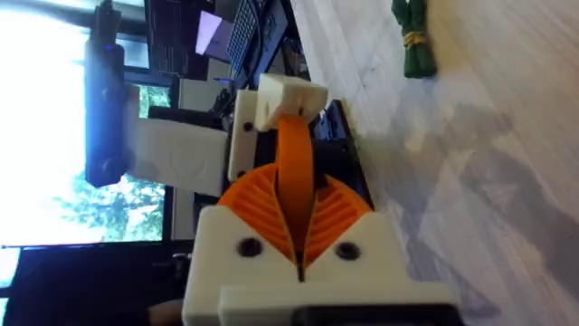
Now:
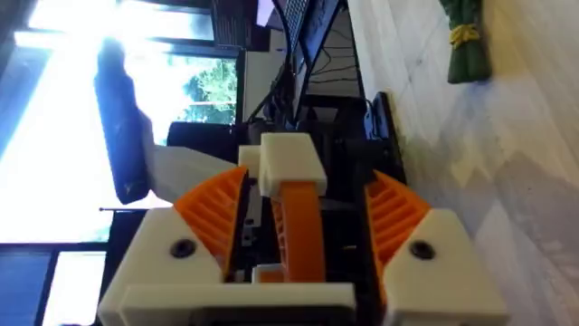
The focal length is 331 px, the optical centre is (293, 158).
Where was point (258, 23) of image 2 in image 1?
[196, 51]
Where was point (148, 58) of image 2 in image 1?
[70, 81]
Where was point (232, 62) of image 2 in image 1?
[165, 90]
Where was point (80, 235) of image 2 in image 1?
out of view
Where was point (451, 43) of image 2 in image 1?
[405, 45]
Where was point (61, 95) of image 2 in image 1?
out of view
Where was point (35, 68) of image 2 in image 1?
out of view
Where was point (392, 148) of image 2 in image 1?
[349, 146]
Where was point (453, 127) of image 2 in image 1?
[406, 117]
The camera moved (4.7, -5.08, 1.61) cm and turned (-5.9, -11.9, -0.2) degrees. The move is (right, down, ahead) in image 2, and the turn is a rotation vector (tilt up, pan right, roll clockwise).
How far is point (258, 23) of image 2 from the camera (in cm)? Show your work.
Same point in image 1: (196, 51)
Lens distortion: small
With the camera's turn undone = (196, 51) rotated by (5.9, 11.9, 0.2) degrees = (266, 17)
Disparity in x = 266 - 258 = 8 px, too small to triangulate
Estimated depth ≈ 205.1 cm
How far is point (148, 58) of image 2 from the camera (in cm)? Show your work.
Same point in image 1: (70, 81)
Lens distortion: small
With the camera's turn undone = (70, 81) rotated by (5.9, 11.9, 0.2) degrees = (155, 54)
Disparity in x = 155 - 148 = 7 px, too small to triangulate
Estimated depth ≈ 342.6 cm
